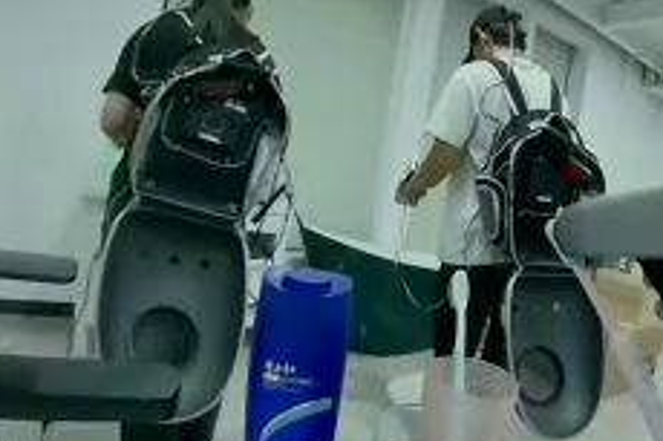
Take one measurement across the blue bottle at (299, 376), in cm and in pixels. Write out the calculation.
Real span ≈ 5.5 cm
Endpoints: (250, 371), (345, 382)
Apparent span = √((345 − 250)² + (382 − 371)²) = 96 px
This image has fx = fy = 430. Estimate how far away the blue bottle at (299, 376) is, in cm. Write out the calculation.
Distance from the camera = focal length × real span / apparent span = 430 × 5.5 / 96 = 24.6 cm
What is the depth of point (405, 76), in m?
2.859
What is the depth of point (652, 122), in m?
4.258
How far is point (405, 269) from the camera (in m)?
2.347
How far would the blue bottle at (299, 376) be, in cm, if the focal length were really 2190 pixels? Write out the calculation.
Distance from the camera = focal length × real span / apparent span = 2190 × 5.5 / 96 = 125.5 cm
